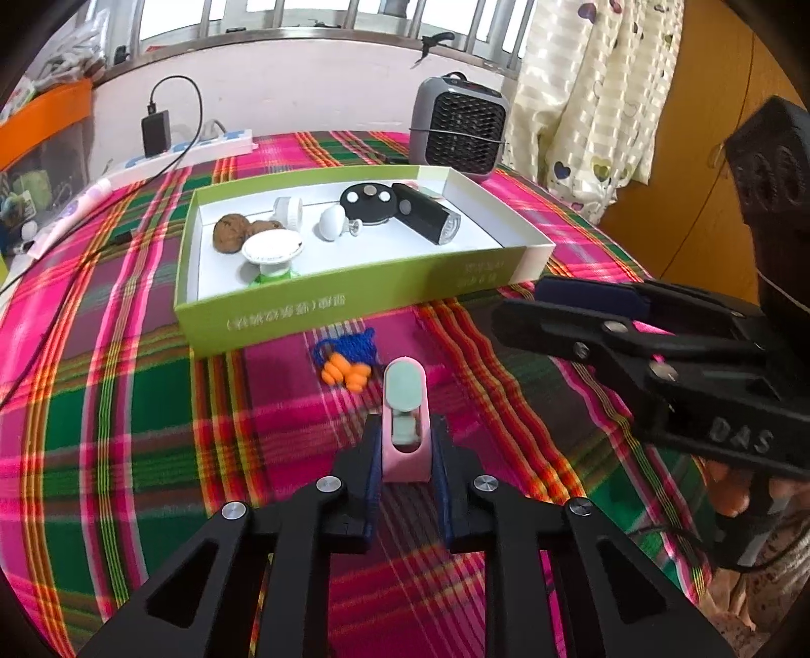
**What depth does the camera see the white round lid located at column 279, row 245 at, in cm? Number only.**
14.5

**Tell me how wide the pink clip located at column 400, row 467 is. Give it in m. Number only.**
0.017

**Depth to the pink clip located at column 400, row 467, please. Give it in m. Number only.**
0.102

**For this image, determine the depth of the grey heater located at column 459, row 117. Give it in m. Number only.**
0.281

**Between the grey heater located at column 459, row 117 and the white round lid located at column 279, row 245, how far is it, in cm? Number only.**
27.7

